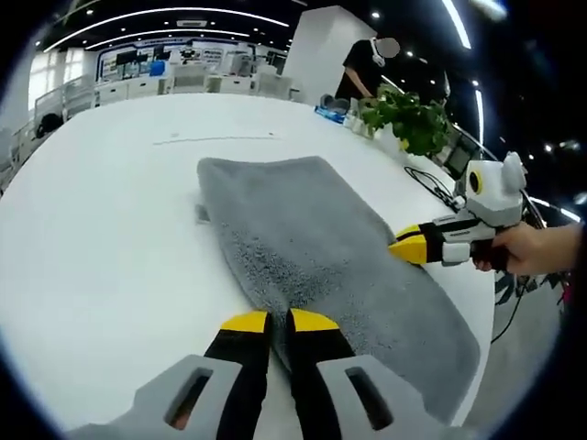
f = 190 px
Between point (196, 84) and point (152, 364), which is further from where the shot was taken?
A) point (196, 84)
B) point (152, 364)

A

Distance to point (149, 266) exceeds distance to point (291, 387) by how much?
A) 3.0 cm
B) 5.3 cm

A

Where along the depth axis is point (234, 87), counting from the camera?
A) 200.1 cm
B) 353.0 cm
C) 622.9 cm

A

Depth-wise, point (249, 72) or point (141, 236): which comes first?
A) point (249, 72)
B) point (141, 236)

B

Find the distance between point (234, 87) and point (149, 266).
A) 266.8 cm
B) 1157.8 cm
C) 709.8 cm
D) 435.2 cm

A

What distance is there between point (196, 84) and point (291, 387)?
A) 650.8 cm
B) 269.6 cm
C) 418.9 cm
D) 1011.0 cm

B

